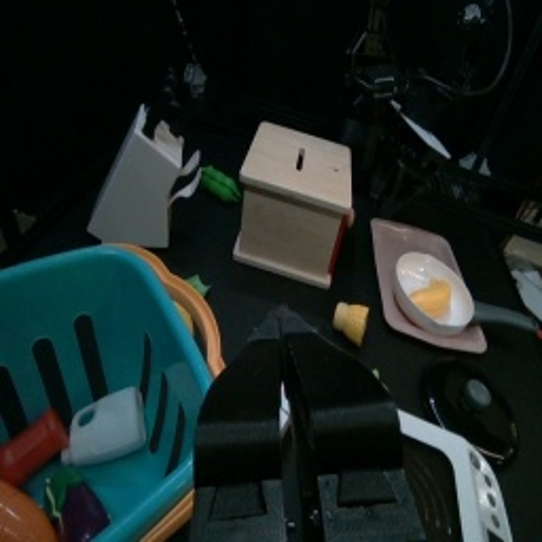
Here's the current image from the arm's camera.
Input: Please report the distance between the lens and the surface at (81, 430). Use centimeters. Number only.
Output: 25.8
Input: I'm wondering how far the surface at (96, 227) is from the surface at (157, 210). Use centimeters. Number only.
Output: 8.4
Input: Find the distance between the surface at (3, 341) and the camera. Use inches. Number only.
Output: 8.9
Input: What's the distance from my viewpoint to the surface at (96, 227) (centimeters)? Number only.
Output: 42.4
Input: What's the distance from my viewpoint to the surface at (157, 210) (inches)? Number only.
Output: 16.4
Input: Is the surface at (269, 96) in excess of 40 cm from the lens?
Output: Yes
